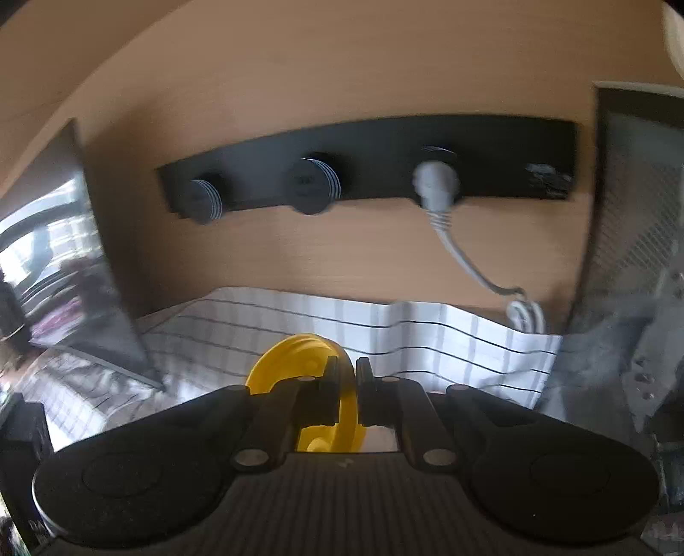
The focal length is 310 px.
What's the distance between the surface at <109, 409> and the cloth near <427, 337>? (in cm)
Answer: 57.6
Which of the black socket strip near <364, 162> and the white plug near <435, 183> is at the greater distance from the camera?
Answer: black socket strip
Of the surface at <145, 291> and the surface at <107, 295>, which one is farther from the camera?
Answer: surface at <145, 291>
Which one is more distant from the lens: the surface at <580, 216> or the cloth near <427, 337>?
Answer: cloth near <427, 337>
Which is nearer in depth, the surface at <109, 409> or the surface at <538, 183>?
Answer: surface at <538, 183>
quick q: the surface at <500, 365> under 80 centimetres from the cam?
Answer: yes
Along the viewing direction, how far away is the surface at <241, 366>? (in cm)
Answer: 45.6
